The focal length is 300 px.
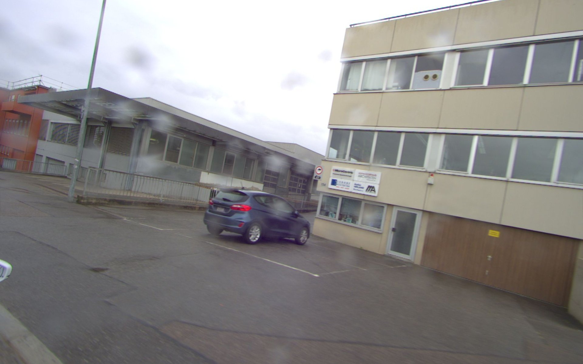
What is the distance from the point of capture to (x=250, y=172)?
28752 millimetres

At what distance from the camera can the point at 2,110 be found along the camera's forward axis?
33326 mm

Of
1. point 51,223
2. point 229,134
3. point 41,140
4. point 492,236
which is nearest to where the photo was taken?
point 51,223

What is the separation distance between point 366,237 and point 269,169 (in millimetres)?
18552

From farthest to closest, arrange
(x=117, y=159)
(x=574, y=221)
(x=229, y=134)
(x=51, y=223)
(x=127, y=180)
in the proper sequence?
(x=229, y=134) → (x=117, y=159) → (x=127, y=180) → (x=574, y=221) → (x=51, y=223)

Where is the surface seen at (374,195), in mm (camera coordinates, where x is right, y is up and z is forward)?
(3573, -245, 13175)

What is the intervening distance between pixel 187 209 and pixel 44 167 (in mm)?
25400

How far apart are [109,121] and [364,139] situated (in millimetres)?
18678

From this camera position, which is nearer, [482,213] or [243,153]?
[482,213]

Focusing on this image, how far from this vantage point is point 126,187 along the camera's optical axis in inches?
772

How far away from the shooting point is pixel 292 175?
34.2m

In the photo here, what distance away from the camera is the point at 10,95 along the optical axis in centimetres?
3942

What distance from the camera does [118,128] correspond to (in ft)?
72.2

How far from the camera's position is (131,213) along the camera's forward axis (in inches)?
434

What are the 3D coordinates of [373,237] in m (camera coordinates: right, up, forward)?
(3.52, -1.98, 13.14)

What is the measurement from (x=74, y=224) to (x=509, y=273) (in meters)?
13.2

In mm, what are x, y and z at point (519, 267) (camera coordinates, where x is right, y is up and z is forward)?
(7677, -2517, 10132)

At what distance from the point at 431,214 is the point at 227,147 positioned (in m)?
18.0

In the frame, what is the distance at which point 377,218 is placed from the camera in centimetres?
1329

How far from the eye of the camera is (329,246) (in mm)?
11651

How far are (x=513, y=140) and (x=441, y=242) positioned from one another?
5.35m

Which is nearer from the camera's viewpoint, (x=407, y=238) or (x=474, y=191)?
(x=474, y=191)

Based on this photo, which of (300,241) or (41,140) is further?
(41,140)
